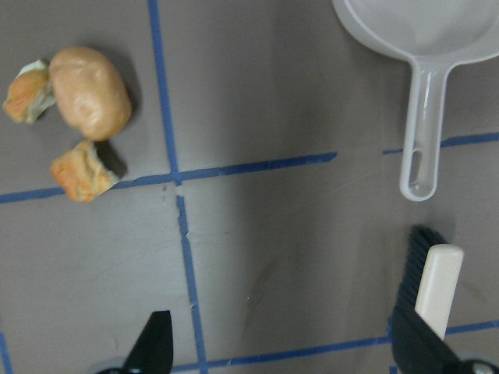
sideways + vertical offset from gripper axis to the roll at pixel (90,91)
You'd move 16.7 cm to the left and 12.8 cm up.
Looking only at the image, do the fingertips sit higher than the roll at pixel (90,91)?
No.
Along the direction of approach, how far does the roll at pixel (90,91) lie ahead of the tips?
About 19.6 cm along the axis.
